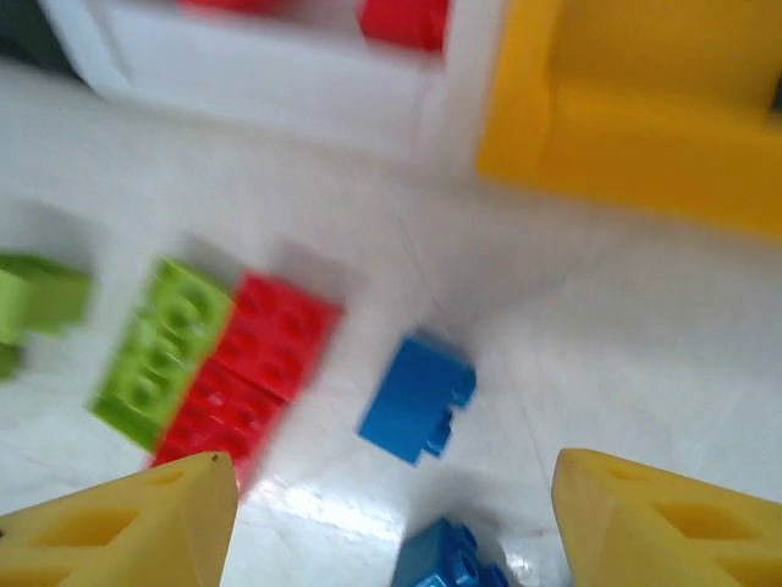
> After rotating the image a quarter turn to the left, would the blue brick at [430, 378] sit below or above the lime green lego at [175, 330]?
above
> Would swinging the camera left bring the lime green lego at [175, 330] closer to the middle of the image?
yes
